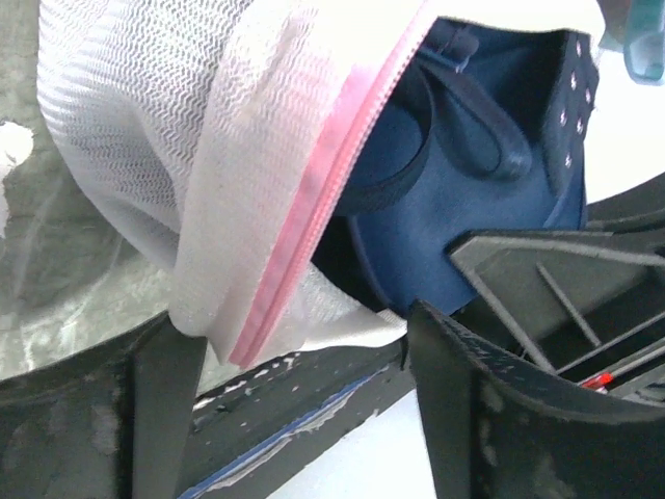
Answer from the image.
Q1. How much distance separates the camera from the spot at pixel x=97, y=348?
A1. I'd say 9.6 centimetres.

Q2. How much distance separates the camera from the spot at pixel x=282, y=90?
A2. I'd say 7.8 centimetres.

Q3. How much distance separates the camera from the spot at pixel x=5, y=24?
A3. I'd say 11.4 centimetres.

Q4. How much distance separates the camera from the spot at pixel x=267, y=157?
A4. I'd say 8.2 centimetres.

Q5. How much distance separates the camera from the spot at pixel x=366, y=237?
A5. I'd say 14.8 centimetres.

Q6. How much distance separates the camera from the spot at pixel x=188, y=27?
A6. I'd say 8.4 centimetres.

